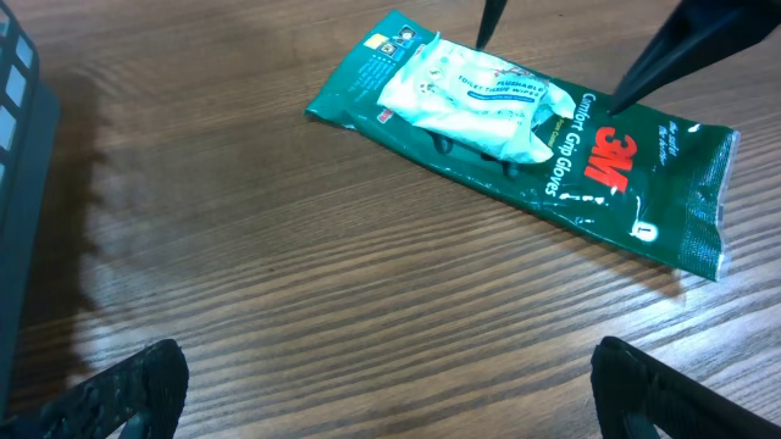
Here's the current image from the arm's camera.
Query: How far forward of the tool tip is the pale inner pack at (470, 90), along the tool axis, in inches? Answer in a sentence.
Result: The approach depth from the fingertips to the pale inner pack at (470, 90) is about 8.5 inches.
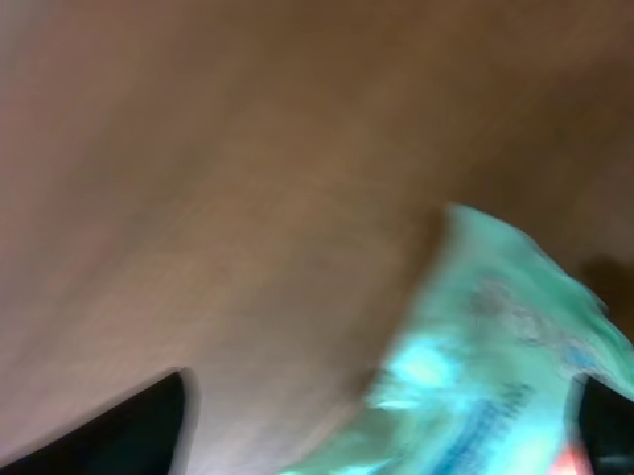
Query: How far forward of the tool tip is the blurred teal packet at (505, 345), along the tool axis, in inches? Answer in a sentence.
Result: The approach depth from the fingertips to the blurred teal packet at (505, 345) is about 2.3 inches.
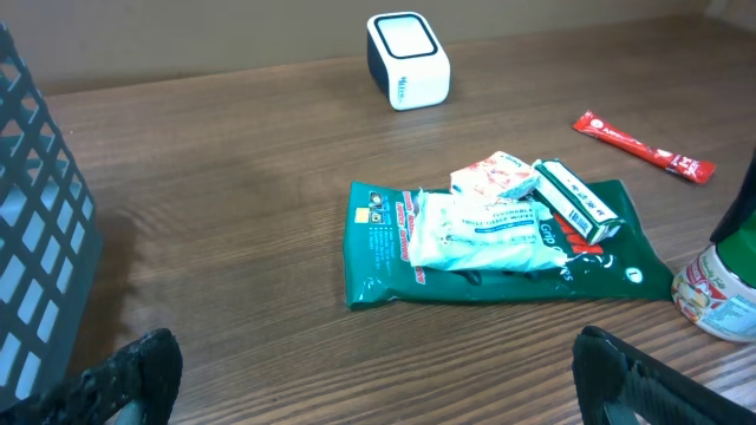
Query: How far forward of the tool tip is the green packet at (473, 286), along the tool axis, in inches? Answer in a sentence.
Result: The approach depth from the fingertips to the green packet at (473, 286) is about 7.3 inches.
